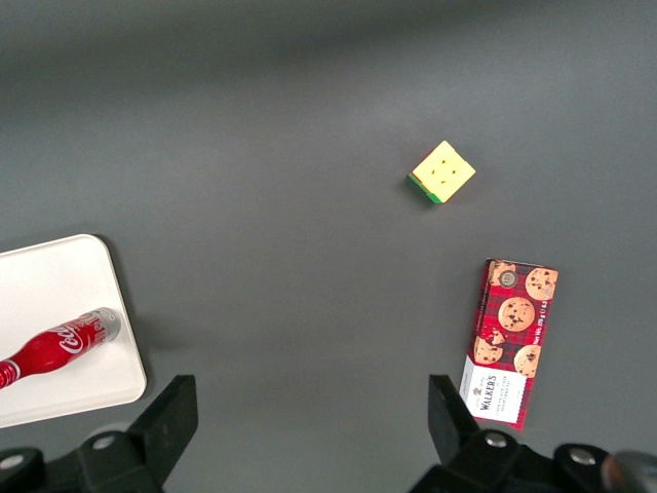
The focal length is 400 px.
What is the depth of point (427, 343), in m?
0.580
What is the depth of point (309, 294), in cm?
58.1
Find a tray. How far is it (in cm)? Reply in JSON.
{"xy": [53, 281], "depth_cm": 59.9}
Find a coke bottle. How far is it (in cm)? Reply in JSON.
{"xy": [51, 349], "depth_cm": 47.7}
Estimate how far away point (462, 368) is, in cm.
58.1
